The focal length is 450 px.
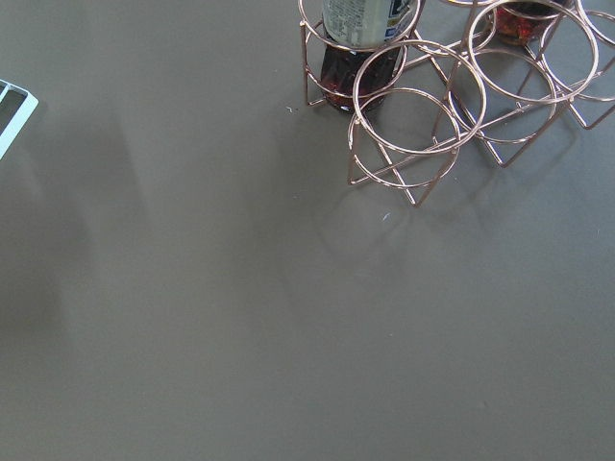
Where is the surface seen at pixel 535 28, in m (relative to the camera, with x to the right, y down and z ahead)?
(0.210, -0.189, 0.410)

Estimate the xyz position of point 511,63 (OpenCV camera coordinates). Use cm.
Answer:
(19.6, -16.3, 43.0)

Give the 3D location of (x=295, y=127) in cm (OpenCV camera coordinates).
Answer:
(-1.2, -9.9, 41.7)

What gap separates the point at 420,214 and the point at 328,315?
0.119 metres

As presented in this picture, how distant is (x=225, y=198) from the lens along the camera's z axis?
15.72 inches

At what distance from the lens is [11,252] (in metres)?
0.390

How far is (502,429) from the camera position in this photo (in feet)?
1.125

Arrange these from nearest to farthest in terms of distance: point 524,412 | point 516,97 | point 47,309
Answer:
point 516,97 < point 524,412 < point 47,309

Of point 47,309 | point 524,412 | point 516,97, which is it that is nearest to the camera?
point 516,97

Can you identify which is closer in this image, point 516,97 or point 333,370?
point 516,97

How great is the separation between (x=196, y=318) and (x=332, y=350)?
11.5cm

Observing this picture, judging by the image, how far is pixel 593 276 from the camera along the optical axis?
0.373 metres

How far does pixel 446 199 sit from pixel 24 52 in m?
0.437

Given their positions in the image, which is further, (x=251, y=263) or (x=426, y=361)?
(x=251, y=263)

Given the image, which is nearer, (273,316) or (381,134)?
(273,316)

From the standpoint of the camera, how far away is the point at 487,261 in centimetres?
37.9

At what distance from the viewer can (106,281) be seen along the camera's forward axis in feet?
1.250

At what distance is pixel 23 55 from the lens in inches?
17.53

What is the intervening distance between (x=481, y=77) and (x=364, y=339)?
0.700ft

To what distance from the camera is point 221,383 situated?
35.7 centimetres

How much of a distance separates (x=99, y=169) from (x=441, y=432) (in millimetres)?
368

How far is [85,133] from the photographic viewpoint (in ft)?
1.378

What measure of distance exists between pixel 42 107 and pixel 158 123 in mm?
116
